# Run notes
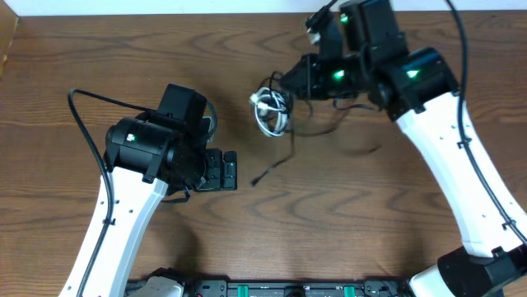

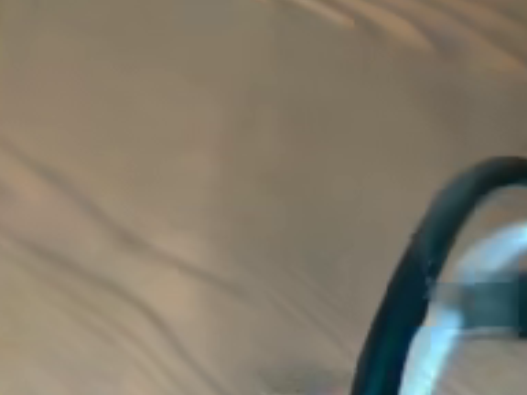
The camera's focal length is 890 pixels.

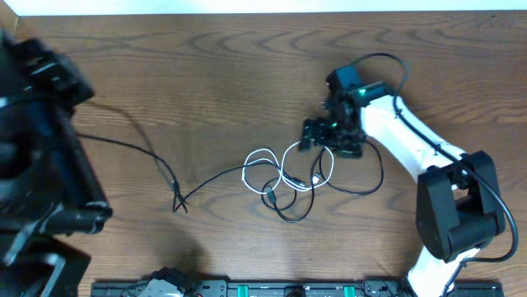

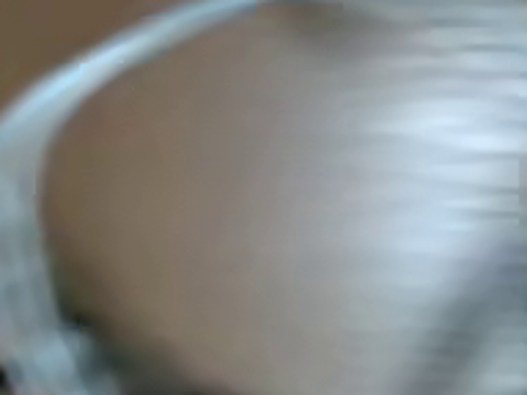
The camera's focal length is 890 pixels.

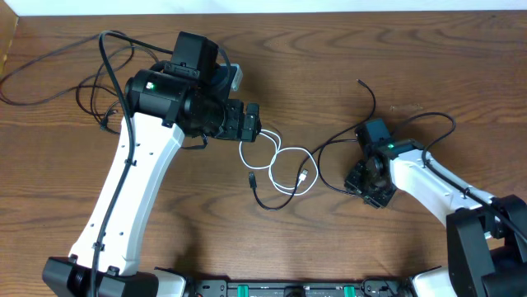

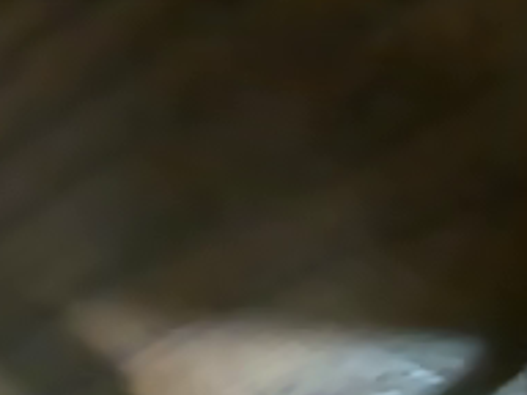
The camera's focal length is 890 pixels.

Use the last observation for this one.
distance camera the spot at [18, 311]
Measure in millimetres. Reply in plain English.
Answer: I'd estimate 90mm.
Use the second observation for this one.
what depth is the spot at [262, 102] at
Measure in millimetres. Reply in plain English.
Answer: About 582mm from the camera.
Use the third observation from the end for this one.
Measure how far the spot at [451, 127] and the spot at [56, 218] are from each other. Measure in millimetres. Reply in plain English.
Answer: Around 80mm.
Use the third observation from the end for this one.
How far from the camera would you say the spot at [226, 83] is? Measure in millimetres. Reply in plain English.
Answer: I'd say 142mm.
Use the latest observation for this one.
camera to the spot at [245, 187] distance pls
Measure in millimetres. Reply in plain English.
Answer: The spot at [245, 187] sits about 79mm away.
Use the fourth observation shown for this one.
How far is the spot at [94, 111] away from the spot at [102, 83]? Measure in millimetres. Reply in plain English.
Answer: Just about 6mm.
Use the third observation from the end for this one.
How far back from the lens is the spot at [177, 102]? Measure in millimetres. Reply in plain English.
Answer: Maybe 148mm.
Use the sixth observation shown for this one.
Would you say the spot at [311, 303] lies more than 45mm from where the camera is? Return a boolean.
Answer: True
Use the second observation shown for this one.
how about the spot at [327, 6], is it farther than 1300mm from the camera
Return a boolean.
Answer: False
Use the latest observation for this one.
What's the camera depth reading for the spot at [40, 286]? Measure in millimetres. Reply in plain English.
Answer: 88mm from the camera.
